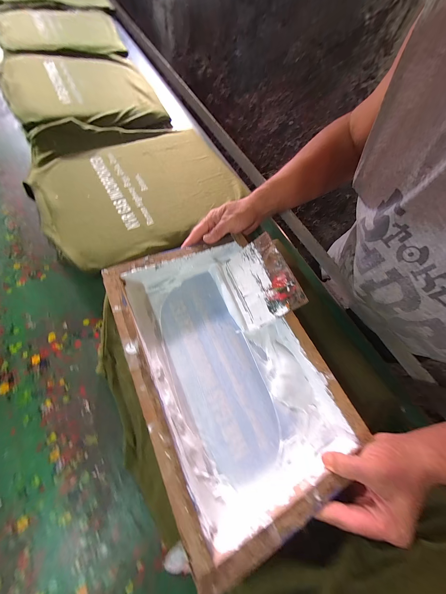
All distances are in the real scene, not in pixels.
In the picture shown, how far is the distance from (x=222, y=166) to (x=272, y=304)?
0.421 metres

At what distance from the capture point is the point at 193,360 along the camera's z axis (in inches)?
13.16

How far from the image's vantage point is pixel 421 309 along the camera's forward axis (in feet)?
0.869

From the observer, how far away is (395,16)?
52.1 centimetres

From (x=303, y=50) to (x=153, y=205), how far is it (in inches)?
35.24

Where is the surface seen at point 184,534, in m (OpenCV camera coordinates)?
(-0.043, 0.265, 0.221)

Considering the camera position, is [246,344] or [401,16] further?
[401,16]

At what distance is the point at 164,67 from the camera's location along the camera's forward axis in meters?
0.848

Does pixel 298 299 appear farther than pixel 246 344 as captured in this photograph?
No

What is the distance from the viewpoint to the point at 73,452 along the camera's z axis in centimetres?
29.0

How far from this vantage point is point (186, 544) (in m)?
0.217

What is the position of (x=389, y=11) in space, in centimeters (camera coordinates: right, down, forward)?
(44.4, -76.4, 53.0)

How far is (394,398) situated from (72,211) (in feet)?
2.424

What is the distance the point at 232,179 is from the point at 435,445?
24.28 inches

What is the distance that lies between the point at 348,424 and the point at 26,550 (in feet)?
1.467

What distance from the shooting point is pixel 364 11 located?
1.851ft

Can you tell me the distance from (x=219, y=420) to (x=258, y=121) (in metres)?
1.328

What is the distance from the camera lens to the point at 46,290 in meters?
0.383

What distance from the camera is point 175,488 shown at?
233mm

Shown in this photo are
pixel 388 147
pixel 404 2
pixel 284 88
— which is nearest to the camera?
pixel 388 147

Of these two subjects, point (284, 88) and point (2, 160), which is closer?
point (2, 160)

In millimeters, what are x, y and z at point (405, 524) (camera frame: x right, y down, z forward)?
(199, 248, 216)

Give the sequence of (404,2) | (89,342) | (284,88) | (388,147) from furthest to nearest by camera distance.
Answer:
(284,88), (404,2), (89,342), (388,147)
